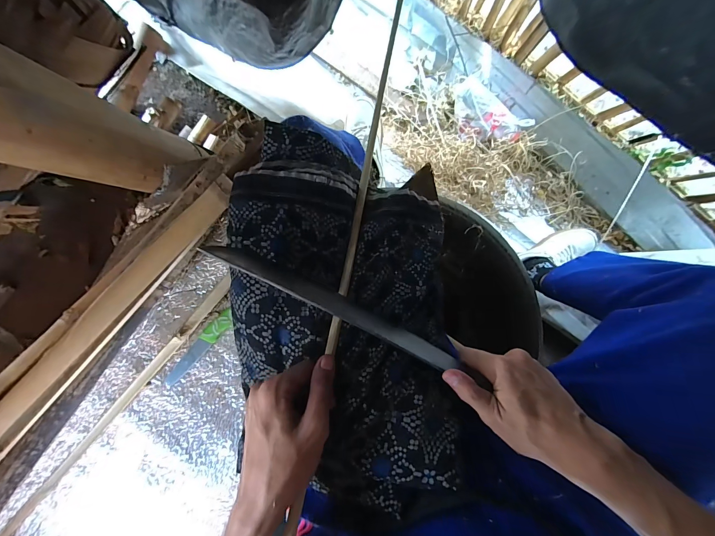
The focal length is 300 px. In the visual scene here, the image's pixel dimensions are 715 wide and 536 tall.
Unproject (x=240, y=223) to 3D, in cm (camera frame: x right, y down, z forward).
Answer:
(-11.2, -4.2, 28.9)

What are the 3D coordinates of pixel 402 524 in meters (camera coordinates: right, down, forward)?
(0.039, 0.225, 0.266)

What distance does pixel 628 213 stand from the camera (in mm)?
896

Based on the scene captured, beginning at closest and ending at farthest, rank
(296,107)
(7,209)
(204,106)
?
(7,209)
(296,107)
(204,106)

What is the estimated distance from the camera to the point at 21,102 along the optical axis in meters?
0.201

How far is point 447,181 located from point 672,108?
45.9 centimetres

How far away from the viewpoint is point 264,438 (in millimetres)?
230

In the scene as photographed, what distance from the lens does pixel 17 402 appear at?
38.7 cm

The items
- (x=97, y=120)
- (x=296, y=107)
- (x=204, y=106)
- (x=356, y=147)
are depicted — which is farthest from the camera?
(x=204, y=106)

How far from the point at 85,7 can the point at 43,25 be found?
0.130 feet

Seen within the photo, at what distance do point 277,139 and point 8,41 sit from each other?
21.9cm

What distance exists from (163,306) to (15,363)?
211 mm

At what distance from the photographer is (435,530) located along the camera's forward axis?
25.7 centimetres

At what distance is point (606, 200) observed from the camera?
2.932 ft

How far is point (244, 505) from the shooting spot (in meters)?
0.219

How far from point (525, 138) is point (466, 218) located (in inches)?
18.61

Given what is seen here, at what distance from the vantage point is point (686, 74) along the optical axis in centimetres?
40.0

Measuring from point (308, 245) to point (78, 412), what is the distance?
42.6 cm

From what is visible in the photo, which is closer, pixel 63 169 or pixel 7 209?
pixel 63 169

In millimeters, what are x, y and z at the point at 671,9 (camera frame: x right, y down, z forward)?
(365, -301, 352)

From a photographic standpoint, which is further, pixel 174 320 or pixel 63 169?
pixel 174 320

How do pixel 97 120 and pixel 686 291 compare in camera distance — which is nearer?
pixel 97 120

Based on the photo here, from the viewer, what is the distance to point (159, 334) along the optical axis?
42.2 centimetres
